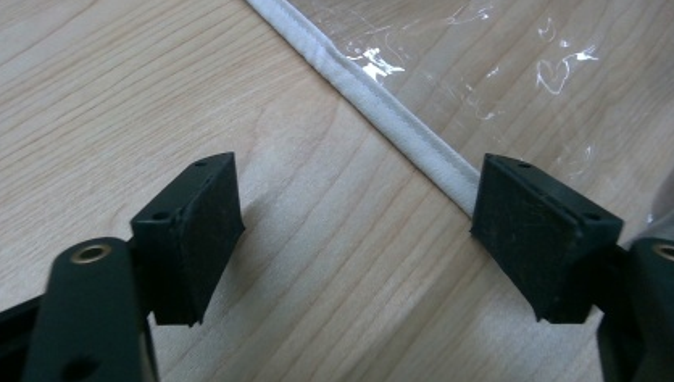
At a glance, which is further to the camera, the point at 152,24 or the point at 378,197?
the point at 152,24

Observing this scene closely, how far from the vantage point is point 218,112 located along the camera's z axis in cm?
12.0

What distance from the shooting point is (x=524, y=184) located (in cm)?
7.8

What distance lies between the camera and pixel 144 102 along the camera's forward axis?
4.77 inches

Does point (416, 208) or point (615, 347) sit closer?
point (615, 347)

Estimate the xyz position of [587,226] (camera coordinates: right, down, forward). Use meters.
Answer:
(0.046, 0.006, 0.063)

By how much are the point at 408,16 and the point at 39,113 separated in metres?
0.141

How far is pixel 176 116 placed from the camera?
0.119m

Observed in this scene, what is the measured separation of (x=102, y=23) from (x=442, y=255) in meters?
0.155

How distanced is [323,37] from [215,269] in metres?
0.098

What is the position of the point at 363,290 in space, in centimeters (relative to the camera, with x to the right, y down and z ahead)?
(0.7, 2.8, 9.7)

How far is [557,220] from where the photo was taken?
0.224 feet

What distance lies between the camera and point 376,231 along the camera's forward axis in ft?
0.343

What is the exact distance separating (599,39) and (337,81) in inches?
4.30

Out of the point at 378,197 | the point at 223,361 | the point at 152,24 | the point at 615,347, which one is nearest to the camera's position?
the point at 615,347

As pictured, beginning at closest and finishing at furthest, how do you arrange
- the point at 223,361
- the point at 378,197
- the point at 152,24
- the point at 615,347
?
the point at 615,347 < the point at 223,361 < the point at 378,197 < the point at 152,24

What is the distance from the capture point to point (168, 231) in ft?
0.207

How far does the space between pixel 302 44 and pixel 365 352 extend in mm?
109

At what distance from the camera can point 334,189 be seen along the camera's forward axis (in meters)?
0.110

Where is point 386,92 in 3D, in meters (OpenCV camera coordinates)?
(0.018, -0.035, 0.125)

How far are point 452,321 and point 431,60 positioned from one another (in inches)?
3.69

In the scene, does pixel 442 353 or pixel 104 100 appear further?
pixel 104 100

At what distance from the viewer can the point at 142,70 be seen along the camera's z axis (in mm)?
127
